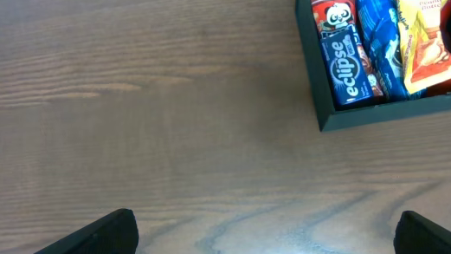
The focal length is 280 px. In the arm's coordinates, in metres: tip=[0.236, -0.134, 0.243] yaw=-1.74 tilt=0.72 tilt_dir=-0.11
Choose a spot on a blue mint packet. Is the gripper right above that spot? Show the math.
Blue mint packet: at (376, 3)
Going straight down, the gripper lands at: (273, 208)
Gap right in the image ≈ 0.119 m
Gap up in the image ≈ 0.226 m
Image right, in the arm's axes = (cos(yaw), sin(yaw)) = (cos(-1.74), sin(-1.74)) = (-0.168, -0.986)
Image up, in the arm's axes = (-sin(yaw), cos(yaw)) = (0.986, -0.168)
Move = gap right × image right + gap up × image up = 0.119 × (-0.168, -0.986) + 0.226 × (0.986, -0.168) = (0.203, -0.155) m
Target = tip + move = (0.236, -0.134) + (0.203, -0.155) = (0.439, -0.289) m
Distance to move = √(0.203² + (-0.155)²) = 0.255 m
Lined up (within 0.02 m)? 0.255 ≥ 0.02, so no
